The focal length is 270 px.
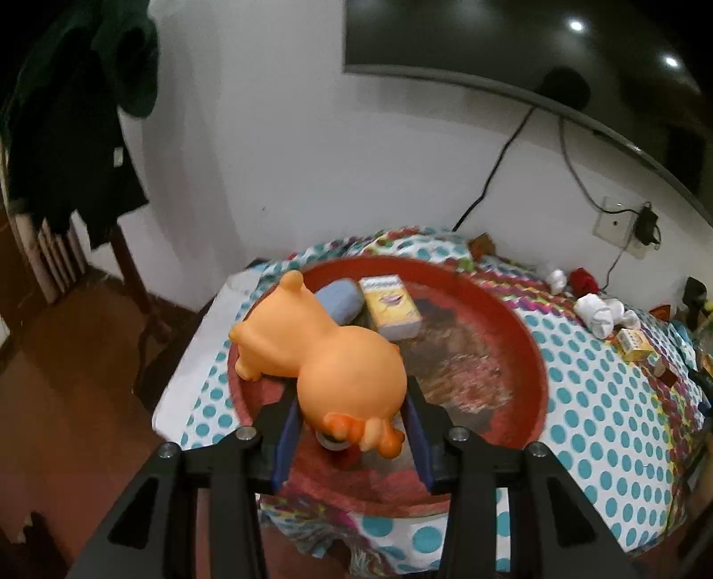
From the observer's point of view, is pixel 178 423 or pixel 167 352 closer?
pixel 178 423

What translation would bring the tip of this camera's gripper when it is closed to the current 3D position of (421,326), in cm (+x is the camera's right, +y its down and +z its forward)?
(8.7, -1.2, 20.2)

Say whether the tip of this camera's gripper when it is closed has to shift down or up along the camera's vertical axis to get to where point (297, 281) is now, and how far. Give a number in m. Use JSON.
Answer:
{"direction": "up", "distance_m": 0.045}

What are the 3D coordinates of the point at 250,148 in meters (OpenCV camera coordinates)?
(-0.239, -0.375, 0.536)

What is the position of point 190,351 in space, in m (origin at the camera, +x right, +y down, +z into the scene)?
(-0.314, 0.085, 0.462)

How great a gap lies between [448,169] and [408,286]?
0.810ft

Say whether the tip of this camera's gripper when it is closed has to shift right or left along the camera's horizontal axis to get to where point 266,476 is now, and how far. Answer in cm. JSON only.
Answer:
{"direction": "left", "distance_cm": 2.2}

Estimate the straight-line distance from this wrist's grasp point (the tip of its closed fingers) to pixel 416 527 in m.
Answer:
0.149

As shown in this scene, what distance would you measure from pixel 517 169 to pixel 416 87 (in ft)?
0.758

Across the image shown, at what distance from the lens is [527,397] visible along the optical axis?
0.761ft

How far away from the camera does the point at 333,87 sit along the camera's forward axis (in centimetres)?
40.0

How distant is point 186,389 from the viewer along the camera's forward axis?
0.399m

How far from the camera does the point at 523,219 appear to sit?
0.436 m

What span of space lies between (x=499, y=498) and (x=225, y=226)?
0.836 metres

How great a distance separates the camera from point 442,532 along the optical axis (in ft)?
0.503

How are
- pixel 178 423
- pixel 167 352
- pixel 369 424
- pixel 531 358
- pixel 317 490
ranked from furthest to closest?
1. pixel 167 352
2. pixel 178 423
3. pixel 531 358
4. pixel 317 490
5. pixel 369 424

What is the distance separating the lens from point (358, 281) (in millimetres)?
395

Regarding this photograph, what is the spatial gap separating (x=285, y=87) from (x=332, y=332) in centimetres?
57.7

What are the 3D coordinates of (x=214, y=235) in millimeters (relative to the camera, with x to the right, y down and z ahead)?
(-425, -221, 750)

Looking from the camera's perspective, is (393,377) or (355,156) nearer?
(393,377)

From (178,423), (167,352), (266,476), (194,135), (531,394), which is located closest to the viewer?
(266,476)

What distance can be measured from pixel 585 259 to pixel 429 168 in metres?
0.384

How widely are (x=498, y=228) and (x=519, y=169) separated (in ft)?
0.429

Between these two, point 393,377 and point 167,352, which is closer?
point 393,377

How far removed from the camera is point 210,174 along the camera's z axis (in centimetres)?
61.5

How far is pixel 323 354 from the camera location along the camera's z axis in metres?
0.096

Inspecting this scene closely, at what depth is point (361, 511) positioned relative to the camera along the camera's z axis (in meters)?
0.142
